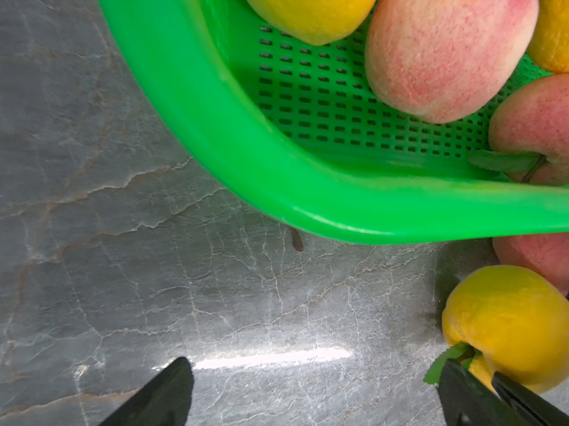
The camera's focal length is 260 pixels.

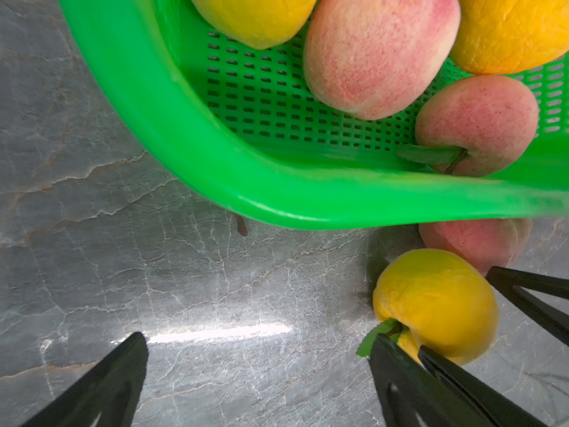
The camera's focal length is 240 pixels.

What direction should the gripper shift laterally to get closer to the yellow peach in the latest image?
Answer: Right
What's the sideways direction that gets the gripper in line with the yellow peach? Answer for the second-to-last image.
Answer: Right
